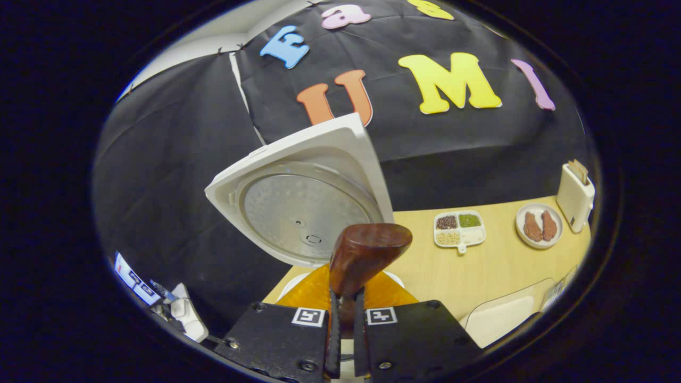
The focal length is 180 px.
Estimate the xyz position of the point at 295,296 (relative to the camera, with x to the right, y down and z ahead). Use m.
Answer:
(-0.030, 0.073, 0.088)

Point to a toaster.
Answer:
(574, 197)

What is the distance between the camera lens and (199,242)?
68.3 cm

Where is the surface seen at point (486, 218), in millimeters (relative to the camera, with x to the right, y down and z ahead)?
(469, 88, 401)

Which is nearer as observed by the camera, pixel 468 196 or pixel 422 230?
pixel 422 230

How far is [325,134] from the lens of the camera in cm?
12.2

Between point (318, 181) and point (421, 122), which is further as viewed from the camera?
point (421, 122)

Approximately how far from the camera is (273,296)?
0.435m

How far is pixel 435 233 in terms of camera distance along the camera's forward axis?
45.1 cm

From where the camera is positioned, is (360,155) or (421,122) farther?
(421,122)

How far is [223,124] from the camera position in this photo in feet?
2.124

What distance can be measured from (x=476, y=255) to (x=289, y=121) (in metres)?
0.885

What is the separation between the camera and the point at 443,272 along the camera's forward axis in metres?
0.330

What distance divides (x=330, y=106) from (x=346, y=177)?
2.015ft

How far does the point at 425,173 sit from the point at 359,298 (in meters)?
0.644

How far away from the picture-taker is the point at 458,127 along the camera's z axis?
1.569 ft

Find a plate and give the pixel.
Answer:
(537, 226)

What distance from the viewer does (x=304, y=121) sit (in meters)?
0.681

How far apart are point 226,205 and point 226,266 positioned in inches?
36.62

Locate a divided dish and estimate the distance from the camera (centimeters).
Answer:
[458,229], 41.8 centimeters
